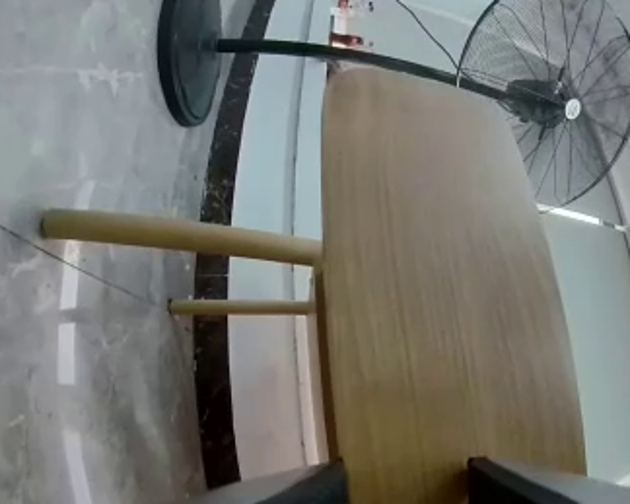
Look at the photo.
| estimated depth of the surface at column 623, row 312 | 117.0 centimetres |
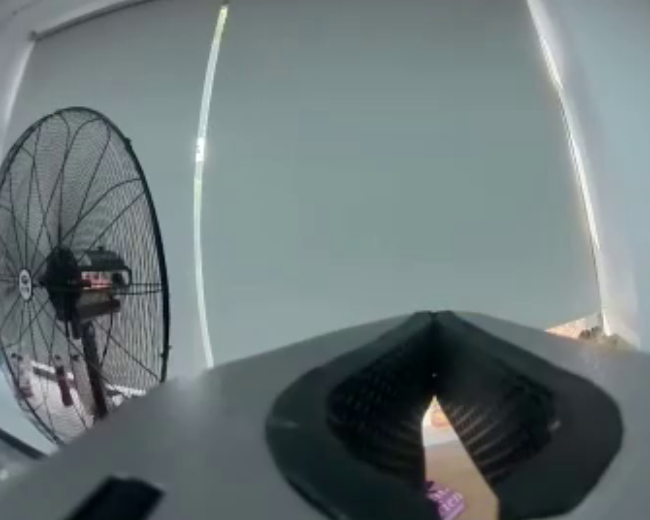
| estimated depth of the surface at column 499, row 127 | 103.8 centimetres |
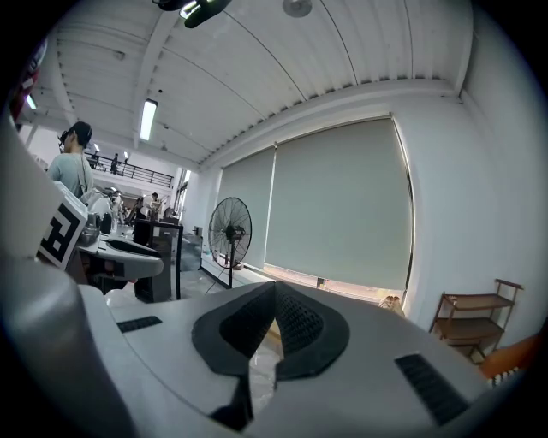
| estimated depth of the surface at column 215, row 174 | 298.8 centimetres |
